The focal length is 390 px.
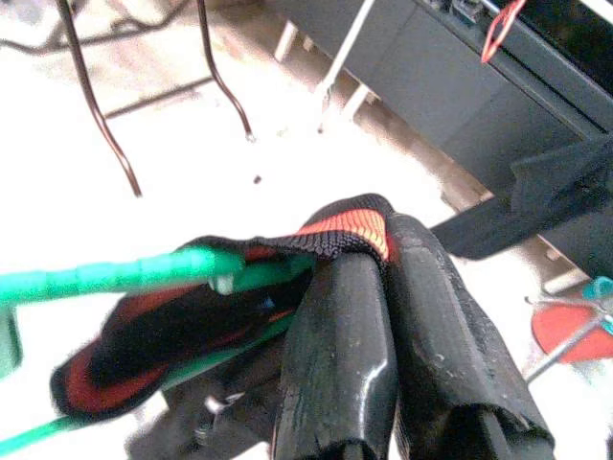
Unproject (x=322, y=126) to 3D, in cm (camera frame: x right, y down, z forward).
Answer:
(5.4, -36.8, 142.2)

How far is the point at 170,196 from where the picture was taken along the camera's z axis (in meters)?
1.012

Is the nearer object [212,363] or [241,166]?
[212,363]

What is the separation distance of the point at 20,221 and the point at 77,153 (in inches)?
8.62

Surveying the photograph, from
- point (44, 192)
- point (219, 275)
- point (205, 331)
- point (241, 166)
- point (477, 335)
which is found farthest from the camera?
point (241, 166)

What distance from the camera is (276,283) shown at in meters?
0.091

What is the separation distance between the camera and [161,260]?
0.070 metres

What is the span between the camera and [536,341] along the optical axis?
130.2 centimetres

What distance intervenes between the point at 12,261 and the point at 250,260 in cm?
94.3

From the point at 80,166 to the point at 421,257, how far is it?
1.073m

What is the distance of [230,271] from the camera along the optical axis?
3.08 inches

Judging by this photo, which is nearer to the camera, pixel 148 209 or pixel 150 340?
pixel 150 340

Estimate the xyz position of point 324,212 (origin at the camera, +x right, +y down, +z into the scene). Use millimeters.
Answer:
(4, -4, 96)

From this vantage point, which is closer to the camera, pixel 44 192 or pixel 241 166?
pixel 44 192

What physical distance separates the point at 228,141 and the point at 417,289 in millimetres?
1197

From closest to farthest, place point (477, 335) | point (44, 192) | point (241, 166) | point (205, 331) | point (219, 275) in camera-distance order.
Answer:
point (477, 335) < point (219, 275) < point (205, 331) < point (44, 192) < point (241, 166)

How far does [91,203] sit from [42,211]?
0.327 ft

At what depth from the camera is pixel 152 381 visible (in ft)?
0.340

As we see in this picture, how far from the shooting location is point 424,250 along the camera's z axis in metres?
0.071

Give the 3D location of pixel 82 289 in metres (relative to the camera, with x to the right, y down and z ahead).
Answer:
(-0.036, 0.010, 0.061)

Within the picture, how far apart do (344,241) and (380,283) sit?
1.0 centimetres

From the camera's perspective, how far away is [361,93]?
141.5cm

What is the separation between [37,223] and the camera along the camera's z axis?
852mm
